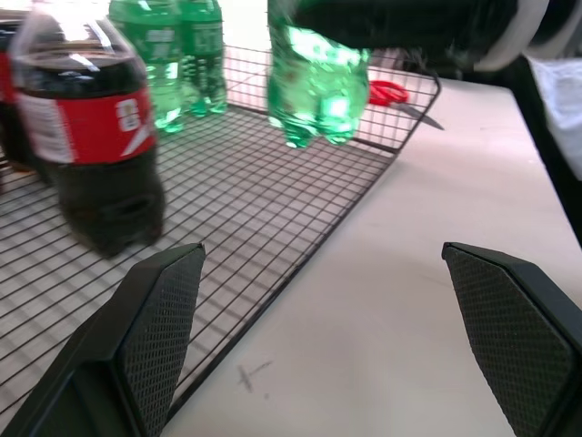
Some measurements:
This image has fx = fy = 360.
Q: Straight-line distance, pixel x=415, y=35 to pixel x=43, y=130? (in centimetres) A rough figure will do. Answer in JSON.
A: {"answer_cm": 18}
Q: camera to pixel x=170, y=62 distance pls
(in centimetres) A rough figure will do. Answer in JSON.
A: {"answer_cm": 32}
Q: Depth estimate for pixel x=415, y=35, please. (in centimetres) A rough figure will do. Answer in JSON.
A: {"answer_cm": 15}
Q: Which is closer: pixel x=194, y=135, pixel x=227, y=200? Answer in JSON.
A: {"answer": "pixel x=227, y=200"}
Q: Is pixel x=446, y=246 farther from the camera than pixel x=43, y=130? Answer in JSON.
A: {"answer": false}
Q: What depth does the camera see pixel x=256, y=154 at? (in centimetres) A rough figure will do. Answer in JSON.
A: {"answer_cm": 35}
